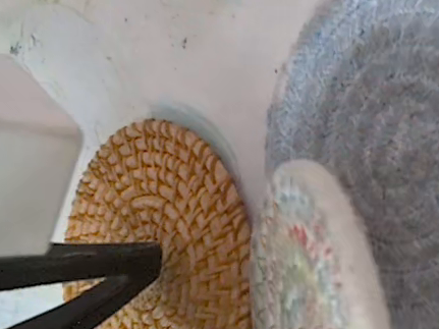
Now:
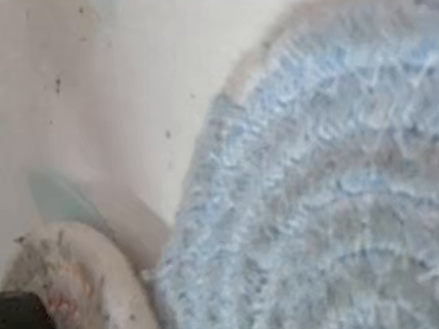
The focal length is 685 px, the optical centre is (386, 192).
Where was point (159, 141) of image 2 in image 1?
[269, 75]
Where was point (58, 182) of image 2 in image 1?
[178, 108]
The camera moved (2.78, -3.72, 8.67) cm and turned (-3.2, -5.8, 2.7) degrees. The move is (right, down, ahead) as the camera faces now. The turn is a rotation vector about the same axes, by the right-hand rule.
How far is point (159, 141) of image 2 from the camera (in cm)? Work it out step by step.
In image 1: (269, 75)
Lens distortion: small, but non-square pixels can throw off triangulation
Depth by eye ≈ 13.7 cm
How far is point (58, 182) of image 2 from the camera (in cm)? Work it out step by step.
In image 1: (178, 108)
Lens distortion: small, but non-square pixels can throw off triangulation
Depth by eye ≈ 16.6 cm
